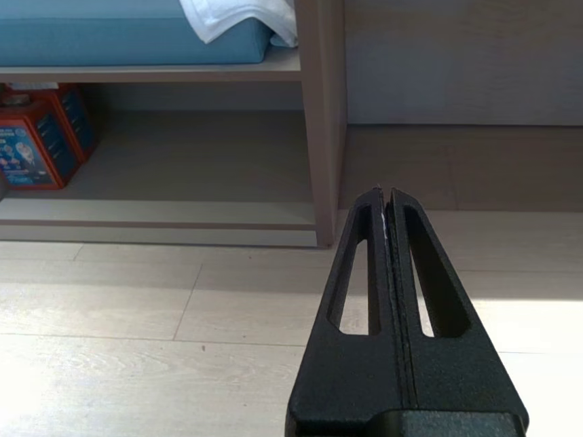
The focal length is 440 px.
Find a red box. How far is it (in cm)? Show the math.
Position in the image: (20, 133)
Edges: (7, 106), (45, 189)
Span in pixels = √((45 - 7)² + (189 - 106)²) = 91 px
Actual span ≈ 19.8 cm
Depth = focal length · actual span / span in pixels = 440 · 19.8 / 91 = 95.7 cm
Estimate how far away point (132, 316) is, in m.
0.893
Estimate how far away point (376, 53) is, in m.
1.224
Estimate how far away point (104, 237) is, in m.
1.028
